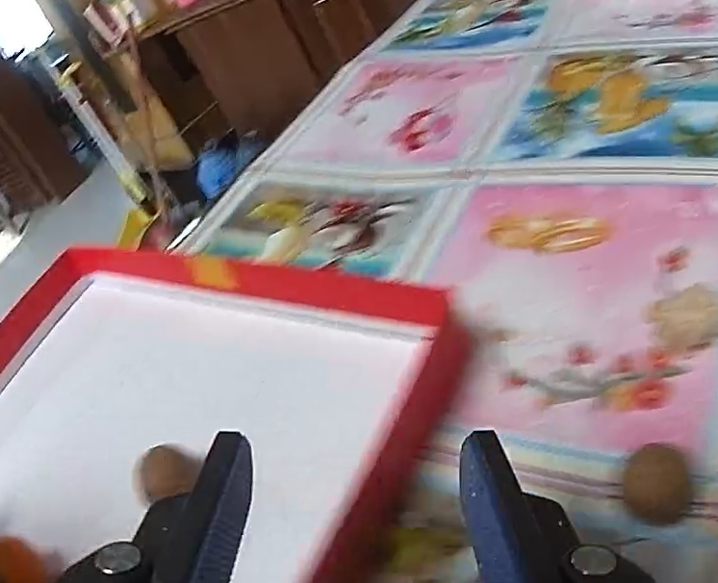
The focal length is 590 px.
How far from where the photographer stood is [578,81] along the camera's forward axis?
32.1 cm

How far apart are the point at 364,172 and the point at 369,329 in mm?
137

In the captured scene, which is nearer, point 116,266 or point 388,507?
point 388,507

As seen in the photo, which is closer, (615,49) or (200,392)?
(200,392)

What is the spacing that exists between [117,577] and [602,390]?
0.154 meters

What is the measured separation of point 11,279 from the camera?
2883 mm

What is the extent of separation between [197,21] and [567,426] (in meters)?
1.631

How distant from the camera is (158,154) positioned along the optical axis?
214.9 centimetres

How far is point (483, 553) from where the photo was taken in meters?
0.094

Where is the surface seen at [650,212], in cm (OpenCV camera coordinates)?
(11.9, -3.3, 22.1)

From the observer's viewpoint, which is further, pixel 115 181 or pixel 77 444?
pixel 115 181

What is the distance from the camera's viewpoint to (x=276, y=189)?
353 millimetres

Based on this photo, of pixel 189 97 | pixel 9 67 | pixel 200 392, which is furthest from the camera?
pixel 9 67

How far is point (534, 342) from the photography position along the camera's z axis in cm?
20.3

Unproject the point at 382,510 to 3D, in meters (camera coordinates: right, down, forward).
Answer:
(0.007, 0.064, 0.167)

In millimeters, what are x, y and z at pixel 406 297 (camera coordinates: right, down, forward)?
(16, 2, 205)

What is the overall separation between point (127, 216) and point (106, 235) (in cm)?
13.4

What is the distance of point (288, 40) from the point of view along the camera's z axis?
1.413 metres

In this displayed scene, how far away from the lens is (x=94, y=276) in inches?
13.56

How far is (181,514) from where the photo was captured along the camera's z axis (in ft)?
0.298

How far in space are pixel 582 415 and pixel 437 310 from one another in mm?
60

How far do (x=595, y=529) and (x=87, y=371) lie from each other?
0.818 feet

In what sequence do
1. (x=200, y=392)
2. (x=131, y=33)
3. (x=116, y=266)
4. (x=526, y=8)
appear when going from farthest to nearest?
(x=131, y=33)
(x=526, y=8)
(x=116, y=266)
(x=200, y=392)
